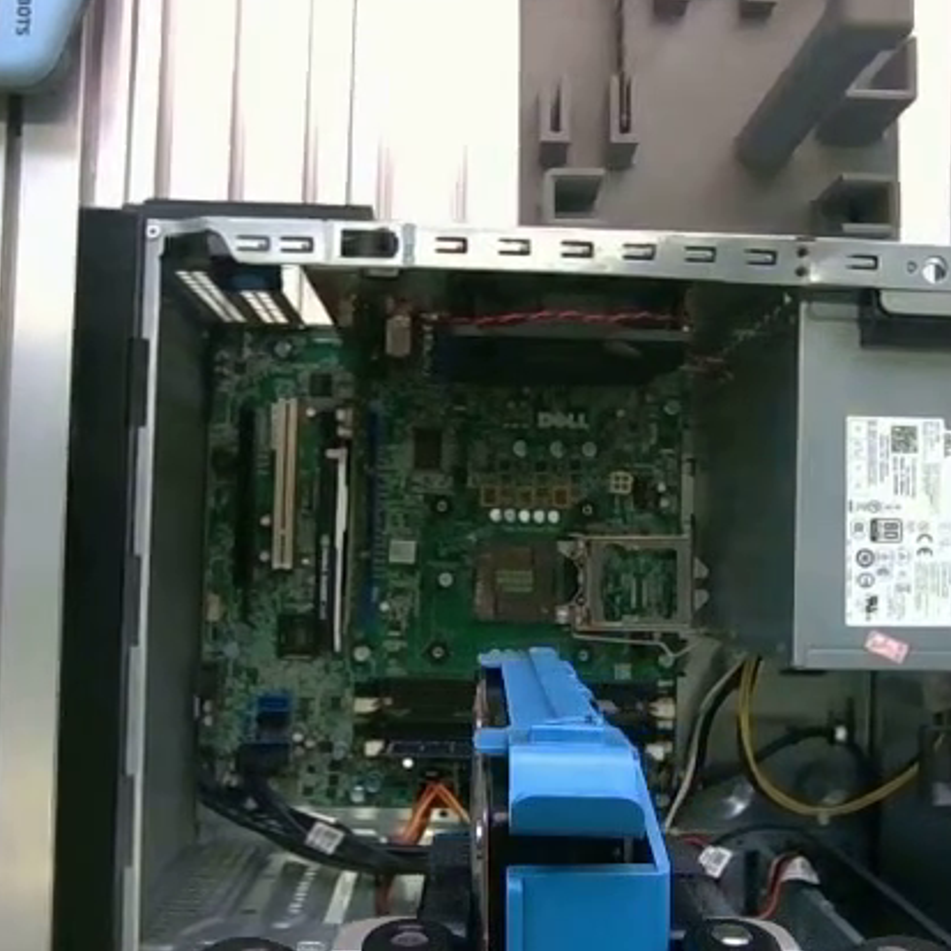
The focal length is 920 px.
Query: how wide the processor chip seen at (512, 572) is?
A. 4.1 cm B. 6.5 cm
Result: A. 4.1 cm
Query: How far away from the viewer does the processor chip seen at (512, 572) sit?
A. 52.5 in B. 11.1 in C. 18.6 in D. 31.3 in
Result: C. 18.6 in
